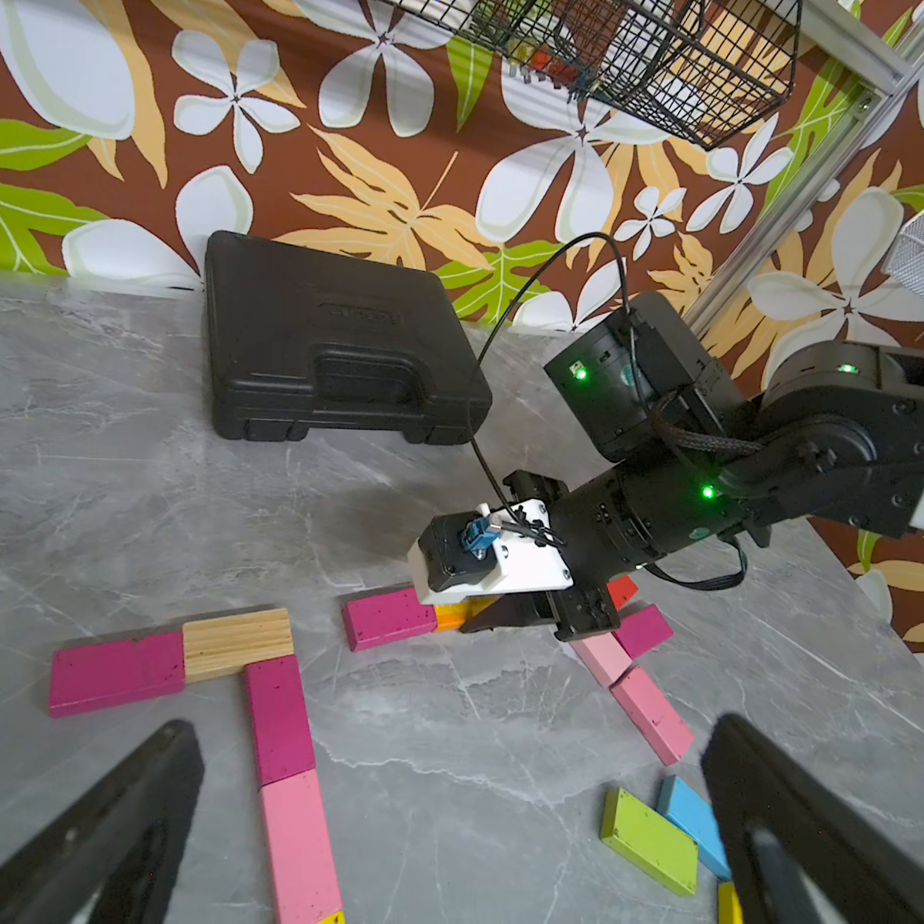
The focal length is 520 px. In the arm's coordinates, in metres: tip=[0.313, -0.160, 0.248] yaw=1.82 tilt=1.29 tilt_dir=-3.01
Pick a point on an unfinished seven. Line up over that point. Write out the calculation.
Unfinished seven: at (277, 719)
Going straight down, the gripper lands at: (257, 915)
Gap right in the image ≈ -0.011 m (measured parallel to the ground, though from here the point appears right of the landing spot)
Gap up in the image ≈ 0.077 m
Image right, in the arm's axes = (cos(yaw), sin(yaw)) = (cos(1.82), sin(1.82)) = (-0.247, 0.969)
Image up, in the arm's axes = (-sin(yaw), cos(yaw)) = (-0.969, -0.247)
Move = gap right · image right + gap up · image up = -0.011 · (-0.247, 0.969) + 0.077 · (-0.969, -0.247) = (-0.072, -0.030) m
New position = tip + move = (0.313, -0.160) + (-0.072, -0.030) = (0.241, -0.190) m
Length of the move = √((-0.072)² + (-0.030)²) = 0.078 m
Already lined up (within 0.02 m)? 0.078 ≥ 0.02, so no
